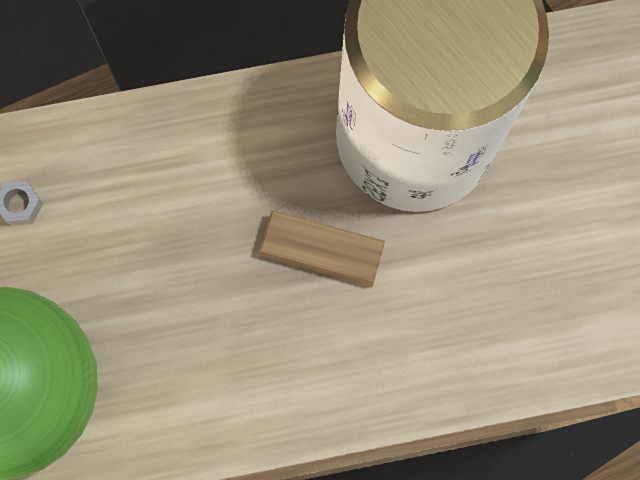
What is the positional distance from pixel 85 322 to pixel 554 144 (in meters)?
0.21

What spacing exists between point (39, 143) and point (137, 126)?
0.04 meters

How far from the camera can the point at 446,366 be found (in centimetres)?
48.4

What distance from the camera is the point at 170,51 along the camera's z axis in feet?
2.79

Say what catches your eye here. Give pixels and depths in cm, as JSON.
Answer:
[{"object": "block", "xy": [322, 248], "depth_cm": 48.0}, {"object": "can", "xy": [433, 93], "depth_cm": 37.9}]

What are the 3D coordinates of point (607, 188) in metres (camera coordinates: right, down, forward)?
(0.119, -0.021, 0.500)

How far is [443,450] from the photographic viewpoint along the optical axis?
3.588 feet

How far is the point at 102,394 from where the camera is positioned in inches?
18.90

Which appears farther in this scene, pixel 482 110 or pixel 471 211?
pixel 471 211

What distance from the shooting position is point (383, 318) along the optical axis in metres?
0.49

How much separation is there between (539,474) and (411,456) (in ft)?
0.40

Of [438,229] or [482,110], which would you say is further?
[438,229]

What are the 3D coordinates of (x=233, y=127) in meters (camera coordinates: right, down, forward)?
(-0.036, -0.047, 0.503)

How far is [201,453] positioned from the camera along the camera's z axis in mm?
476

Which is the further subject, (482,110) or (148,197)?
(148,197)

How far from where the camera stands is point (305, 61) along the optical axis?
1.672ft

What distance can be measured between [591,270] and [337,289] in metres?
0.10

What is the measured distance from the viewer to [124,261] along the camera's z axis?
1.612 ft
